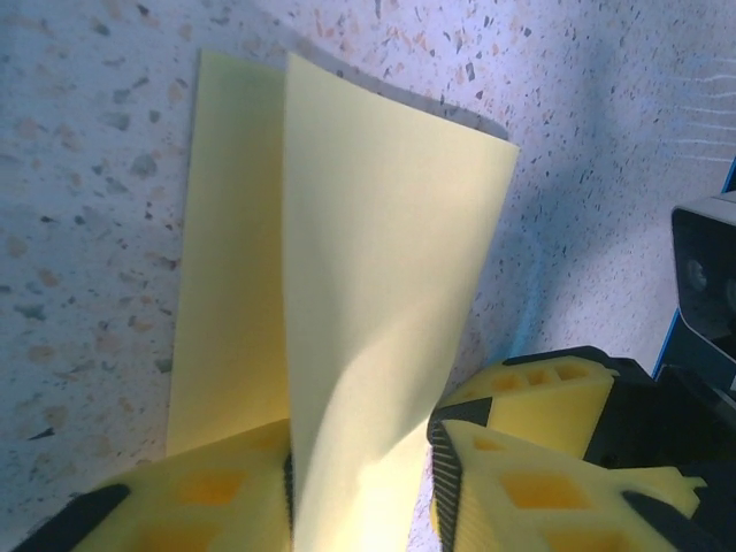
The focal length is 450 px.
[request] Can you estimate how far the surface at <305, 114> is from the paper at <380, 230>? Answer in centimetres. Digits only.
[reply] 3.4
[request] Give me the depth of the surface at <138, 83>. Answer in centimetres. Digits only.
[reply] 6.3
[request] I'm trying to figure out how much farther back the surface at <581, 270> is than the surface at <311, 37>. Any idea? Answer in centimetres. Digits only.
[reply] 14.5
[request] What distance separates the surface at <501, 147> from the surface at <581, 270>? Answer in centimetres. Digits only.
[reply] 11.8
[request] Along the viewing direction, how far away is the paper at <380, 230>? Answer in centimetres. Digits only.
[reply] 10.8
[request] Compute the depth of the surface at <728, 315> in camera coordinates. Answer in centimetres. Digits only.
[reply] 13.0
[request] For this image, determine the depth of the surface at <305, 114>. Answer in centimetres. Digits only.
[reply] 8.3
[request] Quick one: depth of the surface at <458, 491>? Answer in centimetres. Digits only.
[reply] 6.8
